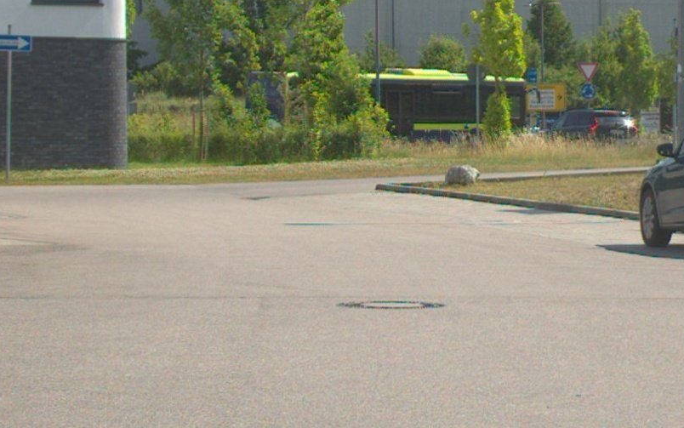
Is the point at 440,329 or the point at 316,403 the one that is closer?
the point at 316,403

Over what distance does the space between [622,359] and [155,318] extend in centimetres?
412

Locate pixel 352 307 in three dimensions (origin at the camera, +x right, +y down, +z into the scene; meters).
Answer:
(0.07, 0.65, 20.38)

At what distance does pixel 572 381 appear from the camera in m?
15.3

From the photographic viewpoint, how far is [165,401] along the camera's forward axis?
14.3 metres

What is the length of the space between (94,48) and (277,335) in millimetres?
45187

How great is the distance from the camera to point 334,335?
18280 mm

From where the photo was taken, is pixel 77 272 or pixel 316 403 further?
pixel 77 272

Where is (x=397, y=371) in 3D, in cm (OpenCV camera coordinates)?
(30, 85, 1585)

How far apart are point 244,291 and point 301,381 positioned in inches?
258

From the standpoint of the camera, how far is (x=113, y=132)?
208 feet

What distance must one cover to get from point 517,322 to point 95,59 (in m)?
44.4

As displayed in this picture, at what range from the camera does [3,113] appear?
6181cm

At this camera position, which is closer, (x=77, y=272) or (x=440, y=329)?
(x=440, y=329)

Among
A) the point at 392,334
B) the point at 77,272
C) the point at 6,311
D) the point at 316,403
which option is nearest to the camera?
the point at 316,403

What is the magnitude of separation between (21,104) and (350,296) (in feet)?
136

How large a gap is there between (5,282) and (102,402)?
8.20 meters

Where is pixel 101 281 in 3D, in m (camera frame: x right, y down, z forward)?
(-1.85, 0.51, 22.61)

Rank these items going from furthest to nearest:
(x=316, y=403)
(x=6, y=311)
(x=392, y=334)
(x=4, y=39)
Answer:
(x=4, y=39), (x=6, y=311), (x=392, y=334), (x=316, y=403)

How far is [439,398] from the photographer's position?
14.4m

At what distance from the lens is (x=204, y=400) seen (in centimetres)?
1432

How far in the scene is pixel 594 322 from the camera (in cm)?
1925

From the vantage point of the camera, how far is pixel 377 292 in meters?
21.8
